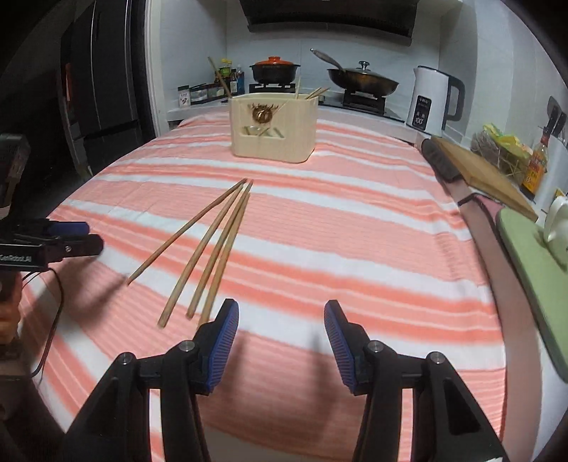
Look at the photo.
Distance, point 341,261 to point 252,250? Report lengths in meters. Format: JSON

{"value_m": 0.093}

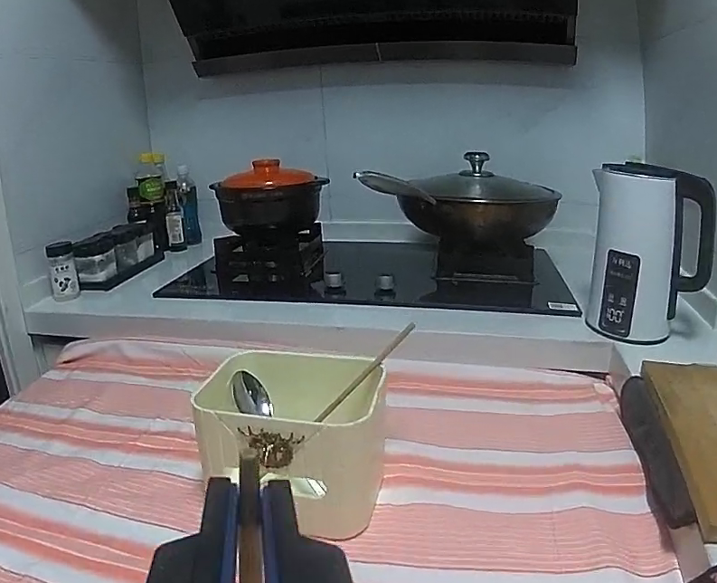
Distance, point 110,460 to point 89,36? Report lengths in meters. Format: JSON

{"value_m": 1.012}

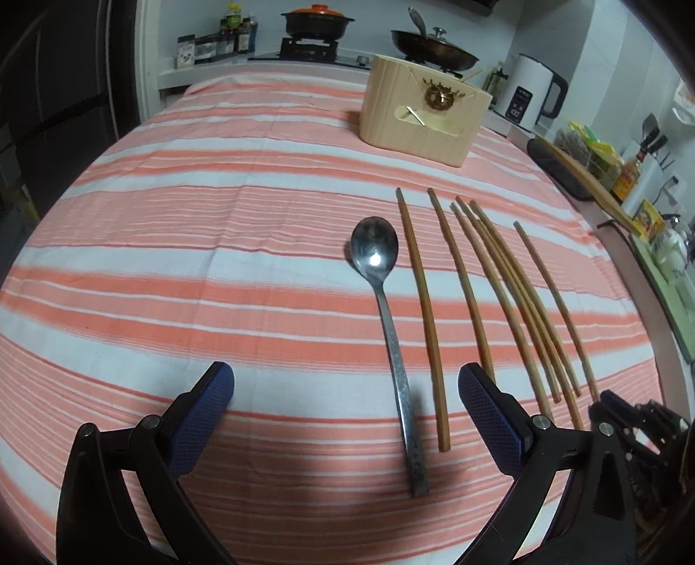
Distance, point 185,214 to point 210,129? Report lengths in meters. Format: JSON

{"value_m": 0.197}

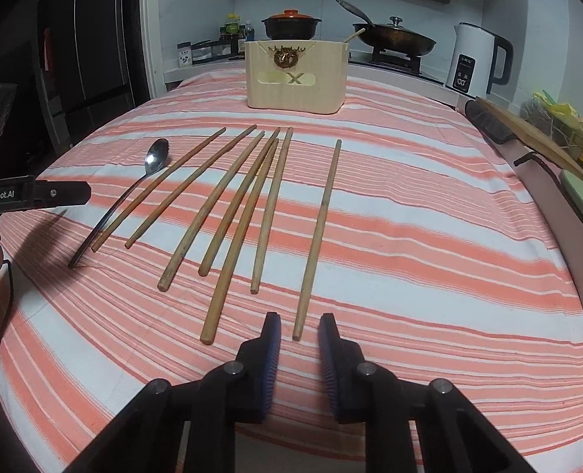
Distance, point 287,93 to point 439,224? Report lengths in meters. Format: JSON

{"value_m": 0.311}

